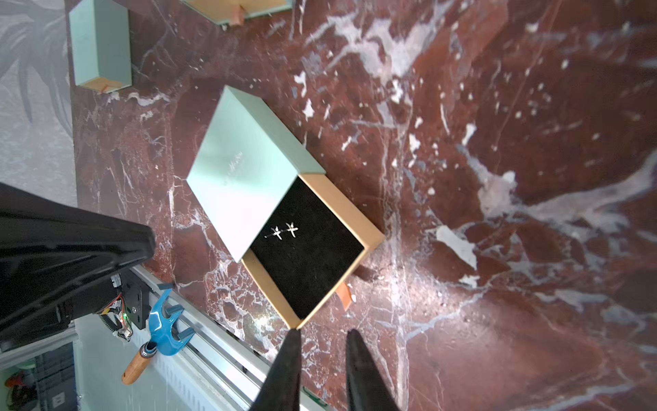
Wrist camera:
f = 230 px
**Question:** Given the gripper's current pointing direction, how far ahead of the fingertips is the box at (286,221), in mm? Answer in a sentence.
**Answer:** To be level with the box at (286,221), the gripper must still advance 87 millimeters.

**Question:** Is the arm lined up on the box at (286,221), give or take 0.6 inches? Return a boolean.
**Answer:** False

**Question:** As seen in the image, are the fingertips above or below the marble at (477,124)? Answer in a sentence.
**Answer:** In the image, the fingertips are below the marble at (477,124).

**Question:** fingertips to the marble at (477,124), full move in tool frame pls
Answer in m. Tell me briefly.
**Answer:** Shift 0.084 meters right, 0.069 meters up and 0.068 meters forward.

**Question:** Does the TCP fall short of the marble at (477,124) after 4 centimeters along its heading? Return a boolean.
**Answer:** True

